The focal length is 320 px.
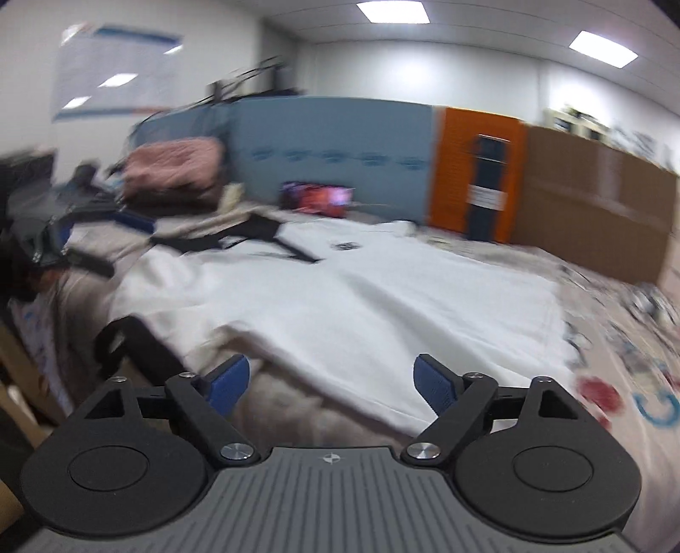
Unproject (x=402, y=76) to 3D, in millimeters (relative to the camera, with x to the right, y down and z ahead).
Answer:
(920, -2681, 3440)

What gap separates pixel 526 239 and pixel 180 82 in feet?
10.18

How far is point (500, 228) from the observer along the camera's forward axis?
624 millimetres

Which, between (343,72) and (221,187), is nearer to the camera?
(221,187)

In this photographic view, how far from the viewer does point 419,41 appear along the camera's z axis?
315.6 cm

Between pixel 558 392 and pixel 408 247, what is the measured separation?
1.287 feet

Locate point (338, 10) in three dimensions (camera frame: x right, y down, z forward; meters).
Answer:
(0.076, -3.075, 2.608)

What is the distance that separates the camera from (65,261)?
0.19m

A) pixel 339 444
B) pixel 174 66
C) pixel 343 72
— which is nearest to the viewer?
pixel 339 444

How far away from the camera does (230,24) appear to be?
2.46 m

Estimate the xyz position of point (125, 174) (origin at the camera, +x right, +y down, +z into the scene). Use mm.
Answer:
(-444, -232, 549)

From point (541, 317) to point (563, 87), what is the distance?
4.24 metres

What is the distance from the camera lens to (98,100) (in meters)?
1.66

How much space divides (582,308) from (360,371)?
1.075ft

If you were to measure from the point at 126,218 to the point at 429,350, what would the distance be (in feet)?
1.07

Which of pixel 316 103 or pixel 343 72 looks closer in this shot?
pixel 316 103

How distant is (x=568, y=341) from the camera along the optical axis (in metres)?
0.24

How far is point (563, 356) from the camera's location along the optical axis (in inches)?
8.74

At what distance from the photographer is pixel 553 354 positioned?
0.22 meters

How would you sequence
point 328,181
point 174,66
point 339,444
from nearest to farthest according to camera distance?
point 339,444
point 328,181
point 174,66

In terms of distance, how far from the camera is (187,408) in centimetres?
7.1

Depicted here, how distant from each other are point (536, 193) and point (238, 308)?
2.087 feet
